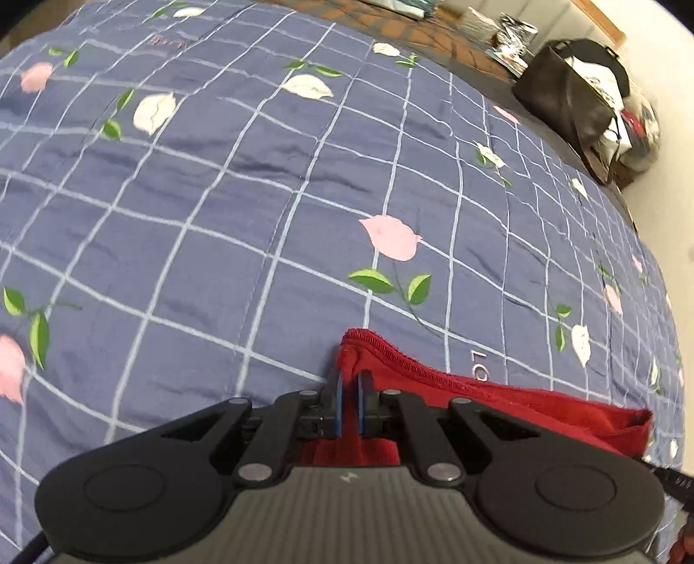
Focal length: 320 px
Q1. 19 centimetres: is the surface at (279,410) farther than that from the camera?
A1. no

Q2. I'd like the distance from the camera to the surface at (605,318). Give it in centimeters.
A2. approx. 33.1 centimetres

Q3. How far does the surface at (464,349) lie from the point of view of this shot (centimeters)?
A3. approx. 23.9 centimetres

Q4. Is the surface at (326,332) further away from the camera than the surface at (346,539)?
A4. yes

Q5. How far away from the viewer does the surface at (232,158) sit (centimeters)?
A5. approx. 22.4 centimetres

